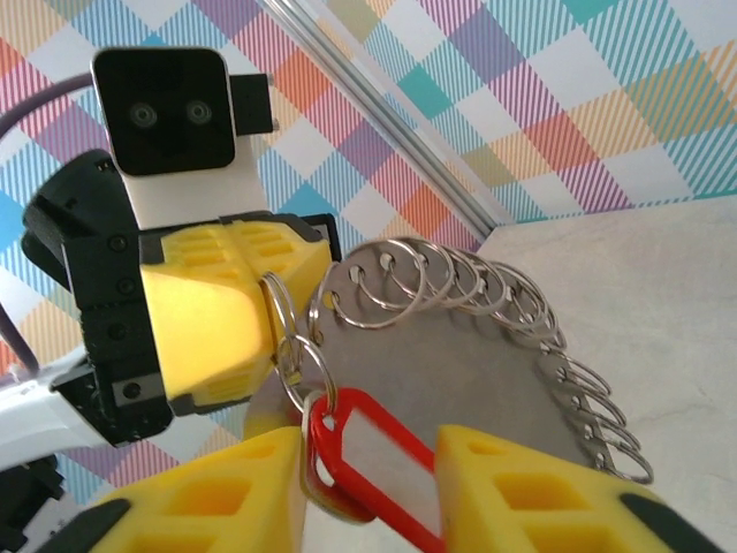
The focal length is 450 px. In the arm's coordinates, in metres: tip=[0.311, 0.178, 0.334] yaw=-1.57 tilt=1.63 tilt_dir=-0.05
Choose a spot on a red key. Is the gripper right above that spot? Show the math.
Red key: at (392, 456)
Going straight down, the gripper lands at: (370, 448)
Gap right in the picture ~ 0.005 m
Gap up in the picture ~ -0.005 m
Picture right, in the arm's axes = (cos(yaw), sin(yaw)) = (cos(-1.57), sin(-1.57)) = (0.001, -1.000)
Picture up, in the arm's axes = (-sin(yaw), cos(yaw)) = (1.000, 0.001)
Move = gap right * picture right + gap up * picture up = 0.005 * (0.001, -1.000) + (-0.005) * (1.000, 0.001) = (-0.005, -0.005) m
Target = tip + move = (0.311, 0.178) + (-0.005, -0.005) = (0.306, 0.173) m
Distance to move = sqrt((-0.005)**2 + (-0.005)**2) = 0.007 m
Lined up (within 0.02 m)? 0.007 < 0.02, so yes
